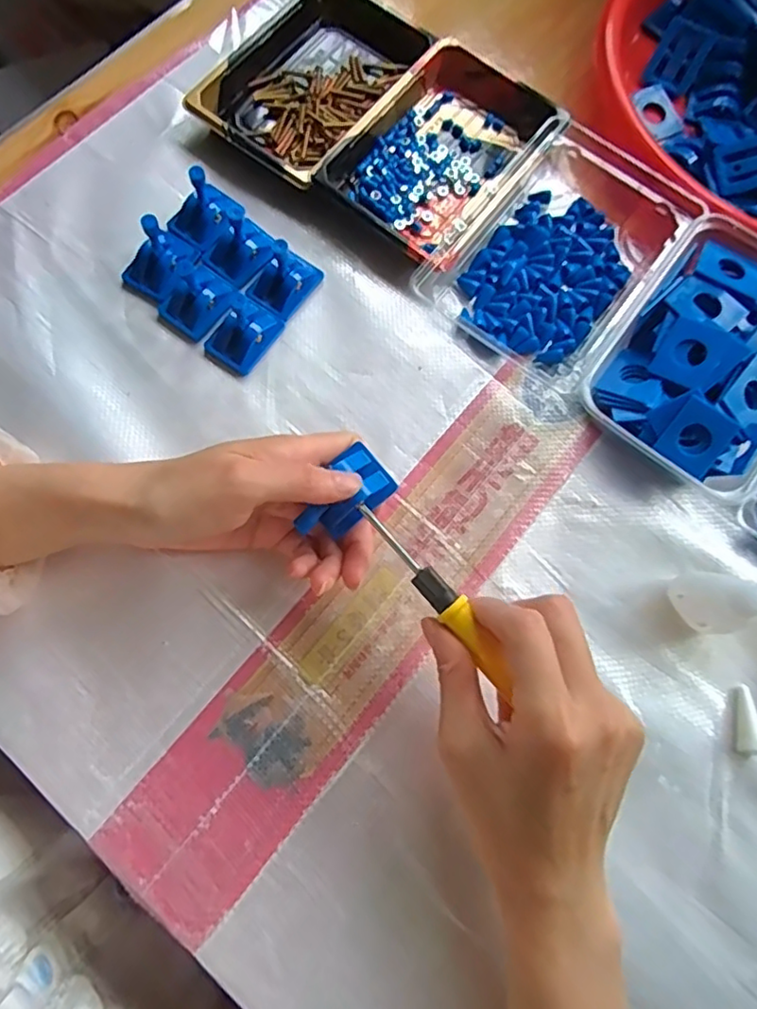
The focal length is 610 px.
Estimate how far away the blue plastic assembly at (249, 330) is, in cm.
38.3
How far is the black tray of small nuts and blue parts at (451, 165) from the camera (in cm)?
41.7
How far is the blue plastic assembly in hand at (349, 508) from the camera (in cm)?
31.6
